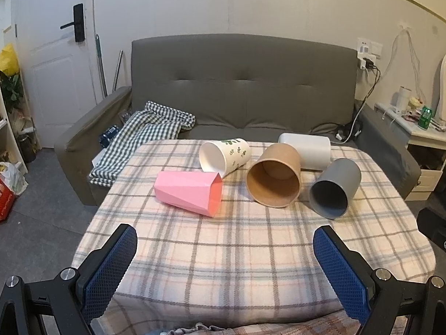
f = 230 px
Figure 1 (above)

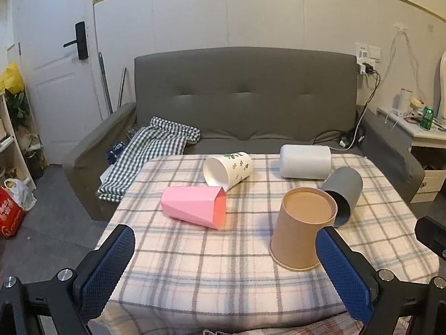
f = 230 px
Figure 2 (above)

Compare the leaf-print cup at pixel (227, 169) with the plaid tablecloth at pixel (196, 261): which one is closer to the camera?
The nearer one is the plaid tablecloth.
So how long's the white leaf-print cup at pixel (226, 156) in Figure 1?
99 millimeters or so.
